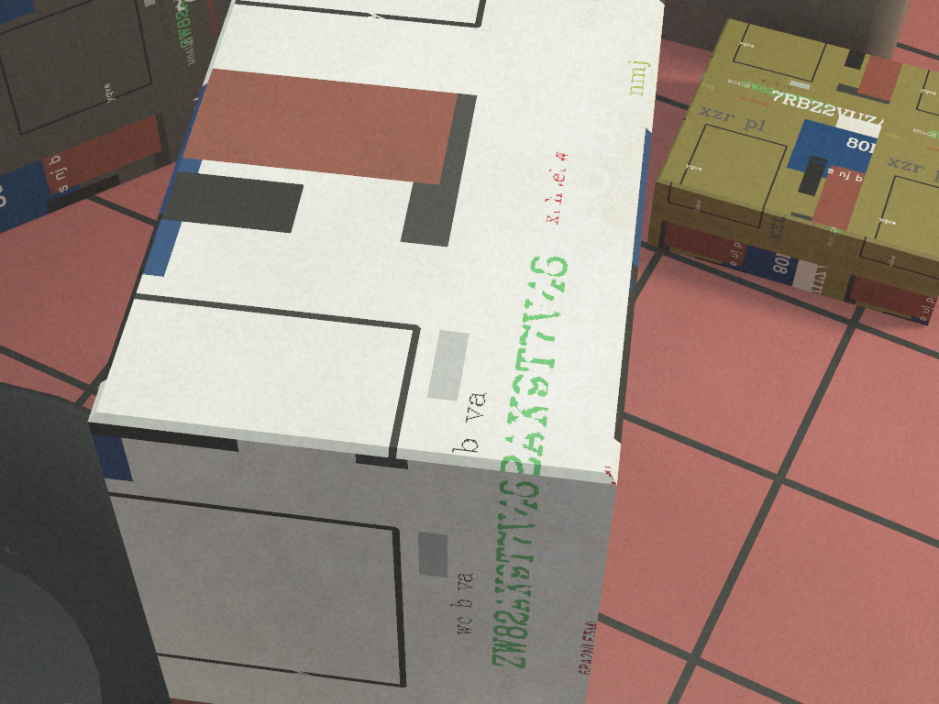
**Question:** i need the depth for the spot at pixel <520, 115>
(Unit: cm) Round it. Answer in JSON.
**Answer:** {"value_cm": 20}

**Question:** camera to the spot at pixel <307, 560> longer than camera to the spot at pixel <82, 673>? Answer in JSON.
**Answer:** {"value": false}

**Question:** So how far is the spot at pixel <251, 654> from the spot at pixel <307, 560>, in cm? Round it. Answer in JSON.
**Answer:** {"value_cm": 3}

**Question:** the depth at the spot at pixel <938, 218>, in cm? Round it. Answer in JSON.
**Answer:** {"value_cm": 44}

